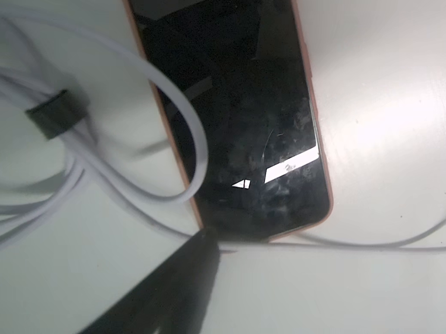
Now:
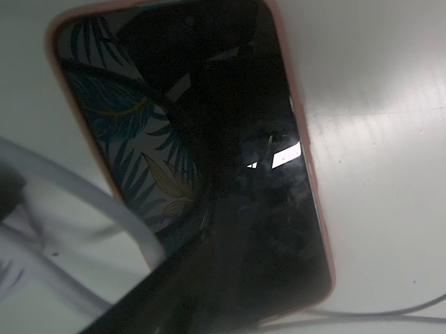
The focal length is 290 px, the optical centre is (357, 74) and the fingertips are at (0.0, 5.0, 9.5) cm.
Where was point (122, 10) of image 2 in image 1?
out of view
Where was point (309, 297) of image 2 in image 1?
[311, 218]
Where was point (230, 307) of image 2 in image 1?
[243, 225]
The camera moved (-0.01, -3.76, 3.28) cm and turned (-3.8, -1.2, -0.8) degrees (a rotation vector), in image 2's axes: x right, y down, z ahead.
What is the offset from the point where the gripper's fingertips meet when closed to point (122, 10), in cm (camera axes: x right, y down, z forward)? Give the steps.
Match in image 1: out of view, so can't triangulate
Depth ≈ 9.4 cm
Right of the camera = (x - centre x) × depth / focal length = (122 - 357) × 9.4 / 290 = -7.6 cm
Down from the camera = (y - centre y) × depth / focal length = (10 - 74) × 9.4 / 290 = -2.1 cm
Offset = (right, down, depth) - fingertips = (-7.6, -2.1, 9.4) - (0.0, 5.0, 9.5) = (-7.6, -7.1, -0.1) cm
Would closing now pinch that exact spot? no
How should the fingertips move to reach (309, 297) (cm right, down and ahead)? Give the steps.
Match in image 1: (311, 218)
Lens distortion: small
With the camera's turn undone = (311, 218) rotated by (3.8, 1.2, 0.8) degrees = (317, 194)
Parallax in y = 194 - 297 = -103 px
Pixels from centre = 194 - 74 = 120 px
Depth = (focal length × move down - pixels from centre × move ahead) / parallax = (290 × (-3.76) - 120 × 3.28) / (-103) = (-1090.4 - 393.6) / (-103) = -1484 / (-103) = 14.4 cm
Right of the camera ≈ -2.4 cm
Down from the camera ≈ 10.4 cm
Offset = (right, down, depth) - fingertips = (-2.4, 10.4, 14.4) - (0.0, 5.0, 9.5) = (-2.4, 5.4, 4.9) cm
Would closing now pinch that exact spot? no
